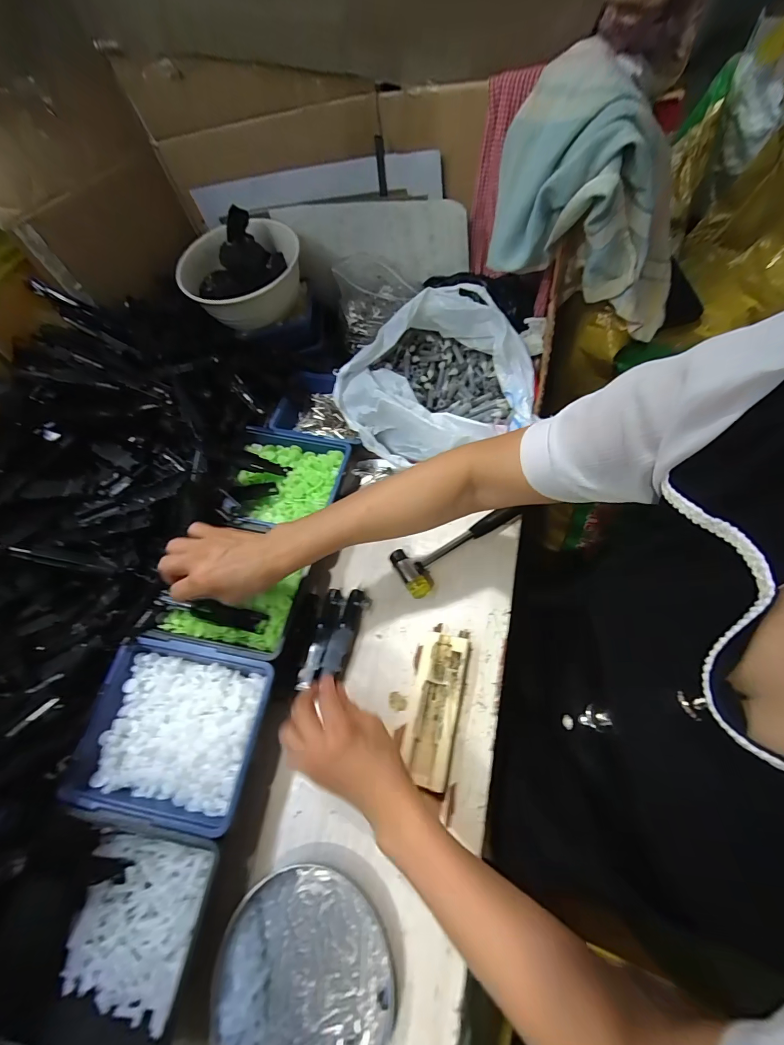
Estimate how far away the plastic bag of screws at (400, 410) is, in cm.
52.3
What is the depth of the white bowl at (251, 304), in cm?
55.1
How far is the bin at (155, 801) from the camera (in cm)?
38.8
